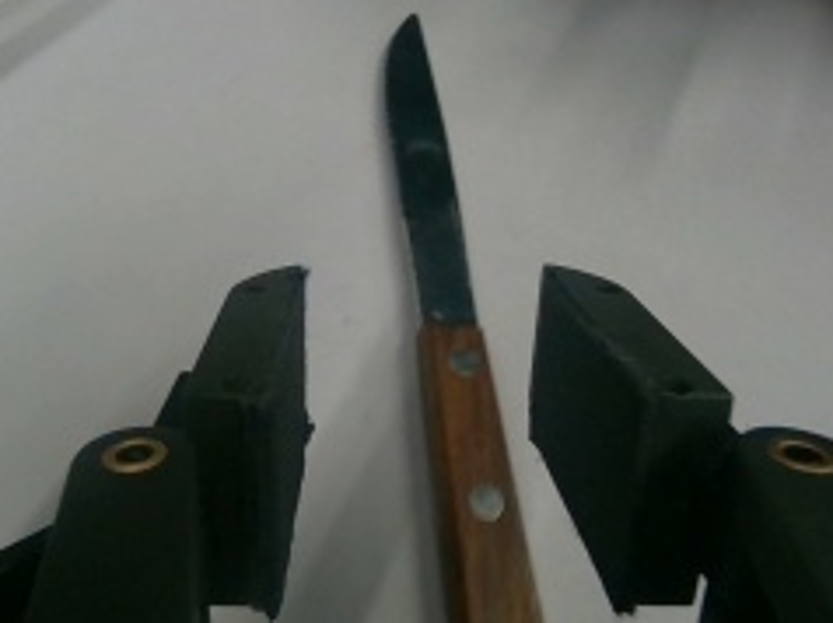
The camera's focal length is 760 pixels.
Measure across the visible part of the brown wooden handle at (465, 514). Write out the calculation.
True size ~ 1.4 cm
Opposite edges: (437, 518), (517, 509)
Apparent size = sqrt((517 - 437)**2 + (518 - 509)**2) = 81 px
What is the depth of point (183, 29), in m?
0.21
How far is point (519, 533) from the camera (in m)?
0.13
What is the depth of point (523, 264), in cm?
17.8
